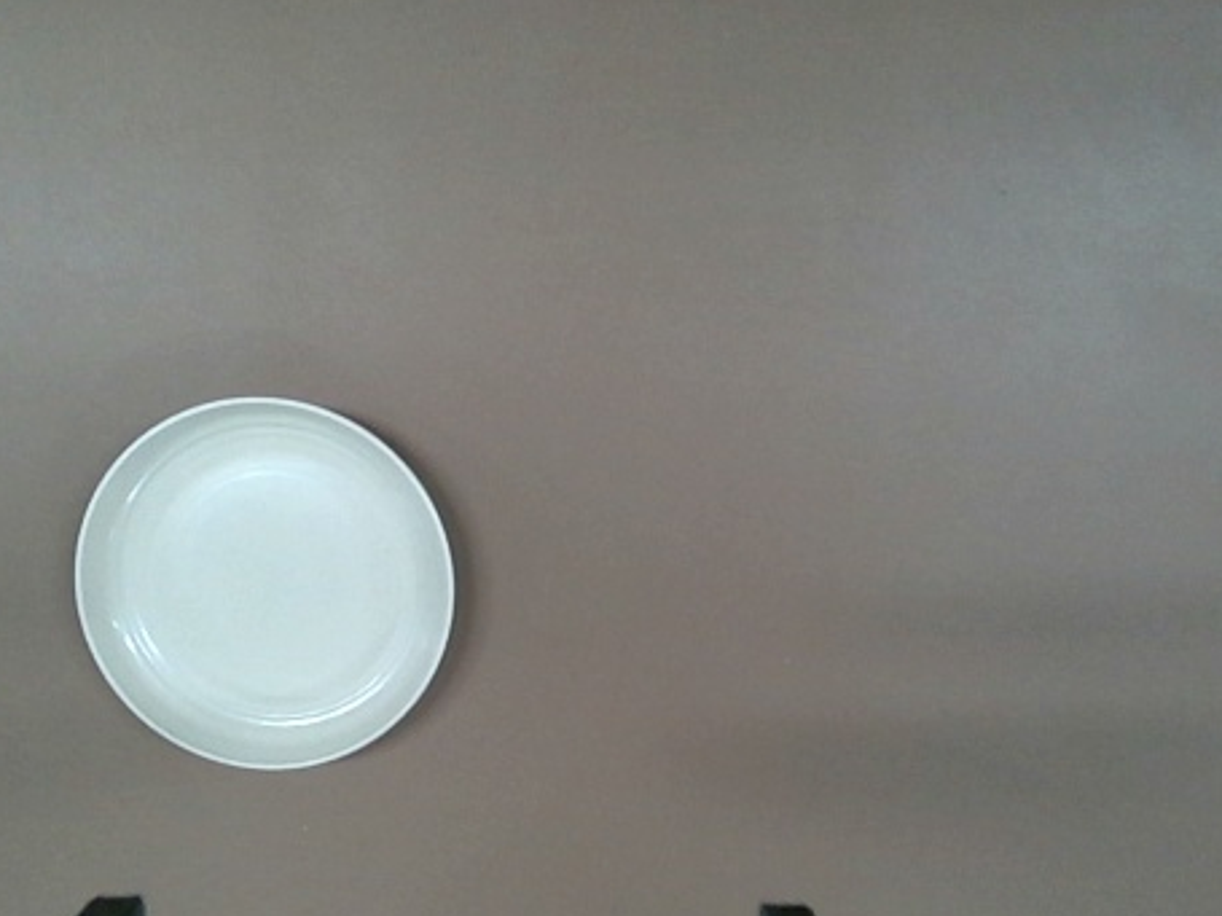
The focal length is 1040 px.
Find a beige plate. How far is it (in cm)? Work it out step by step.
Pixel: (261, 586)
Endpoints: (73, 584), (455, 584)
Apparent size = 455 - 73 = 382 px
Actual size ≈ 20.0 cm
Depth = focal length · actual size / apparent size = 1040 · 20.0 / 382 = 54.5 cm
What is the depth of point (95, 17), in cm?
51.8
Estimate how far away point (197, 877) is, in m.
0.60
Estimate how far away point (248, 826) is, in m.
0.59
